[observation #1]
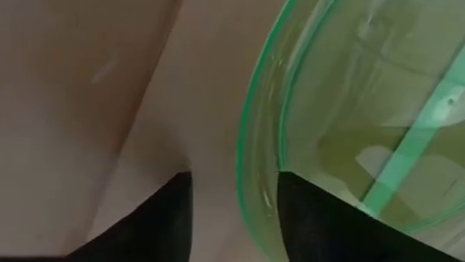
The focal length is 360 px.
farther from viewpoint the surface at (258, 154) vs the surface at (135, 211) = The surface at (258, 154)
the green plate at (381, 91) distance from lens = 0.108m
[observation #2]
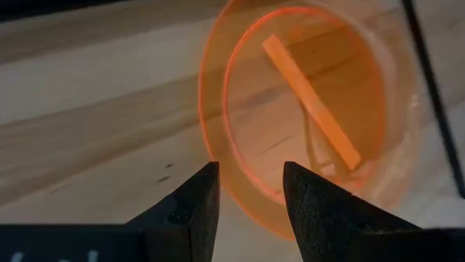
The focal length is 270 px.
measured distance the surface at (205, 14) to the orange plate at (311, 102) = 0.079m
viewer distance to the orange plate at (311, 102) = 0.161m
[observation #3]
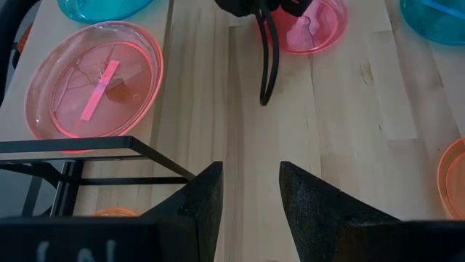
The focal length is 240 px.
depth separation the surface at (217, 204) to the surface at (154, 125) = 0.148m
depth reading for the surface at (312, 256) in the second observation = 0.080m
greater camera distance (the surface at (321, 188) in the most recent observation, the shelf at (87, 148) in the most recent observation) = The shelf at (87, 148) in the most recent observation
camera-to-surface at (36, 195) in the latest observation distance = 0.378m
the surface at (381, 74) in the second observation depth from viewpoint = 0.187m
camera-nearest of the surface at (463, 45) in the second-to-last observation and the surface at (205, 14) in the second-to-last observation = The surface at (205, 14) in the second-to-last observation
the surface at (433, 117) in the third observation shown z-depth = 0.331m
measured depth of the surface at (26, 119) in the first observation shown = 0.079m
